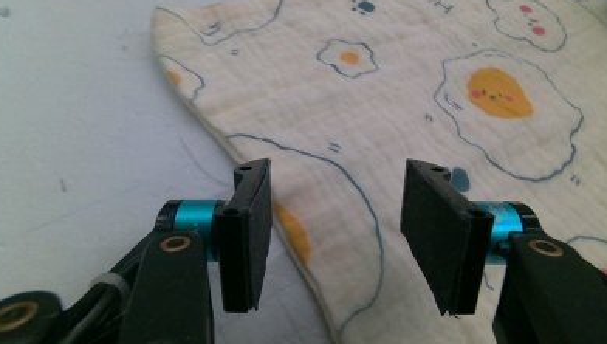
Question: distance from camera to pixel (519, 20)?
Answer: 0.214 meters

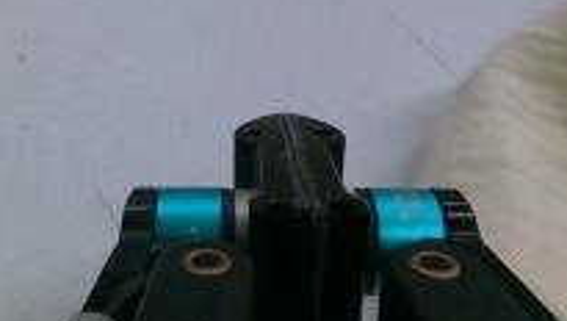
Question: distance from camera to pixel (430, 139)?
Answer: 0.210 meters

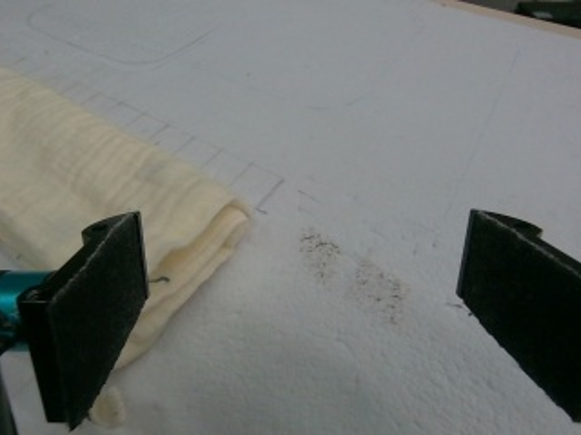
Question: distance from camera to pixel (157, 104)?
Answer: 0.235 meters

